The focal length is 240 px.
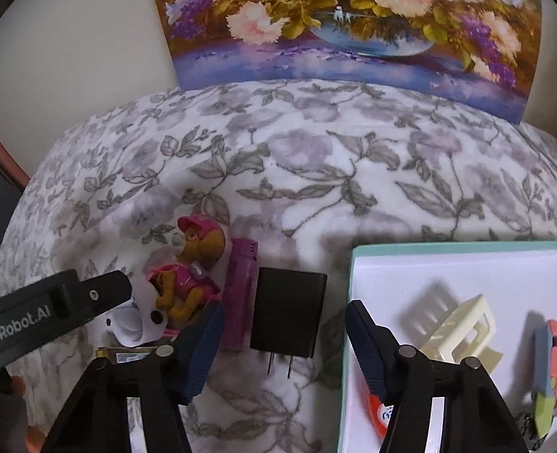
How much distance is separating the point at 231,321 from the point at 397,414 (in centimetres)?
12.7

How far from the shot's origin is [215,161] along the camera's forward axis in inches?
8.90

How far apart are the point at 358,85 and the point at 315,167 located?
0.592 feet

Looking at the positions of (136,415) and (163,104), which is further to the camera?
(163,104)

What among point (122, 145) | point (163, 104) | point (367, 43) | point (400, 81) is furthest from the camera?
point (163, 104)

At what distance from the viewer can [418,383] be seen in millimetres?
52

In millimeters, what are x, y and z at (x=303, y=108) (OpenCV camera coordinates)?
(29, -143, 264)

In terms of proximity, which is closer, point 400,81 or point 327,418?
point 327,418

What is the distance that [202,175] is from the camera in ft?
0.74

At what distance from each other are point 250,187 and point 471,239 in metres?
0.20

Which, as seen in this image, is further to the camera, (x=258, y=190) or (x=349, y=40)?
(x=349, y=40)

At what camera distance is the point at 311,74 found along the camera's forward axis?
0.974ft

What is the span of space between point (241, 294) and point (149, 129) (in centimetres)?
29.6

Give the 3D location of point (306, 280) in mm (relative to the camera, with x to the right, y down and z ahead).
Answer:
(16, 31, 137)

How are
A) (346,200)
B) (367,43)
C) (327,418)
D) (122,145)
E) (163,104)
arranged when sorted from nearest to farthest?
(327,418) < (346,200) < (367,43) < (122,145) < (163,104)

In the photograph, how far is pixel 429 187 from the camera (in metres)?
0.19

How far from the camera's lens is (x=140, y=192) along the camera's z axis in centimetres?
23.8

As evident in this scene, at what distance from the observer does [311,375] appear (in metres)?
0.13

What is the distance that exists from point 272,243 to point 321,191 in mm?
62

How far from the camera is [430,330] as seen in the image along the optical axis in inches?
5.15

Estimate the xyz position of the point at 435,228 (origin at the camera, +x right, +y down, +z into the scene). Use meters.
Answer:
(0.129, 0.000, 0.168)

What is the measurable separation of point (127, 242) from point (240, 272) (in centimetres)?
13.4

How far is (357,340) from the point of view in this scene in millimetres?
92
